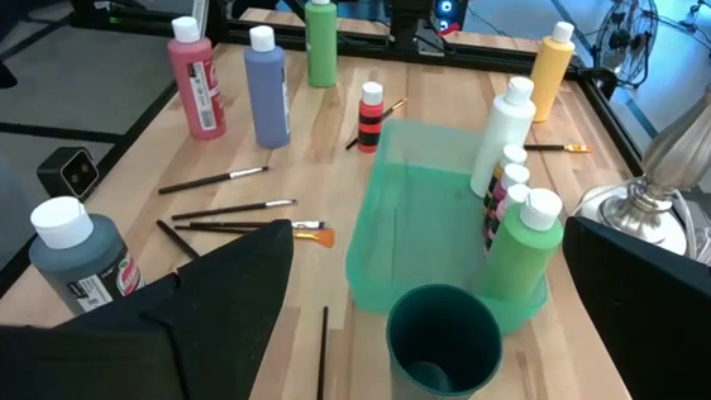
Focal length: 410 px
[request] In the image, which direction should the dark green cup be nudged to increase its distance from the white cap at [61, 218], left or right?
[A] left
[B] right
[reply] B
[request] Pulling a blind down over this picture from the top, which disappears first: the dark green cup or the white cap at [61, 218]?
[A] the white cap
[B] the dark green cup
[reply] A
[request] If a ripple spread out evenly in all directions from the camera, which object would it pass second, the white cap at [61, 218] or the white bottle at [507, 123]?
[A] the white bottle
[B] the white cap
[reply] A
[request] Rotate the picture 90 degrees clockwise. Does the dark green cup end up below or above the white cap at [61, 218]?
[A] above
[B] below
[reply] B
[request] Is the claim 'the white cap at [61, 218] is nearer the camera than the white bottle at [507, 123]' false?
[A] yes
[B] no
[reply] B
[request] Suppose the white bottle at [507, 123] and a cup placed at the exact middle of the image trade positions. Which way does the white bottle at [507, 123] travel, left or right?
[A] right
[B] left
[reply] B
